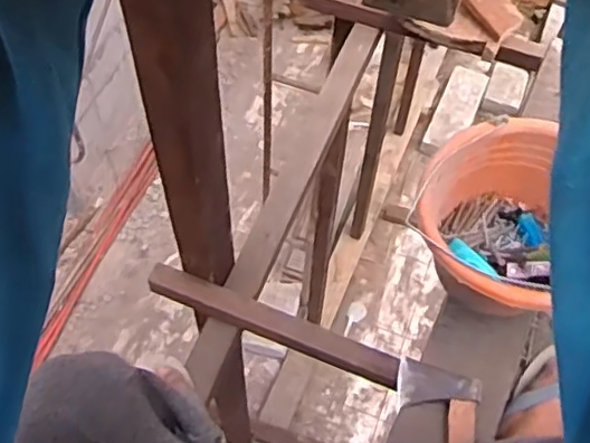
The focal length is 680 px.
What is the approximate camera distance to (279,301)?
9.768 feet

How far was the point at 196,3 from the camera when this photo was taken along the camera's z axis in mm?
580

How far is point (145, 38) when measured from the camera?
58.0cm

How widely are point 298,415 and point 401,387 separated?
200.1 cm

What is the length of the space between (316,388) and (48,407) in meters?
2.452

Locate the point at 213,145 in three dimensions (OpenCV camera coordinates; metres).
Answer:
(-0.091, -0.085, 0.759)

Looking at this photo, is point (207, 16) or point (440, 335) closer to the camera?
point (207, 16)

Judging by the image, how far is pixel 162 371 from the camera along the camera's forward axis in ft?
3.044

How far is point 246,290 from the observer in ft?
3.461

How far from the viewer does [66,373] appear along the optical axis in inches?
19.35

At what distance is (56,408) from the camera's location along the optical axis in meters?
0.475

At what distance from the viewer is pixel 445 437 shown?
2.613 feet

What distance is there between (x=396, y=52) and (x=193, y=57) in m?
1.731

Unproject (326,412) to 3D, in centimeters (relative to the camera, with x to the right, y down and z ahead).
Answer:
(13.0, 78.2, 278.1)

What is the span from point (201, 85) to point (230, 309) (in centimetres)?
39.8

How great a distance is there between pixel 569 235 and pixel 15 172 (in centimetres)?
19.9

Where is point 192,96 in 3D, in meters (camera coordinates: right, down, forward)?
(-0.099, -0.120, 0.652)

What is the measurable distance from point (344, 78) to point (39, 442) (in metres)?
0.922

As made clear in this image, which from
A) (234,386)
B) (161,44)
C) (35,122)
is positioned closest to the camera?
(35,122)

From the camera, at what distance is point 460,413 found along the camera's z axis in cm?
79.8

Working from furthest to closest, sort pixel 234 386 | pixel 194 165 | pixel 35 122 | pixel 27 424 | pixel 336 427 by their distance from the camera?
pixel 336 427 > pixel 234 386 > pixel 194 165 > pixel 27 424 > pixel 35 122

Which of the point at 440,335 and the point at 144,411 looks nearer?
the point at 144,411

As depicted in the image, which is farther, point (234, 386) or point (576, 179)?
point (234, 386)
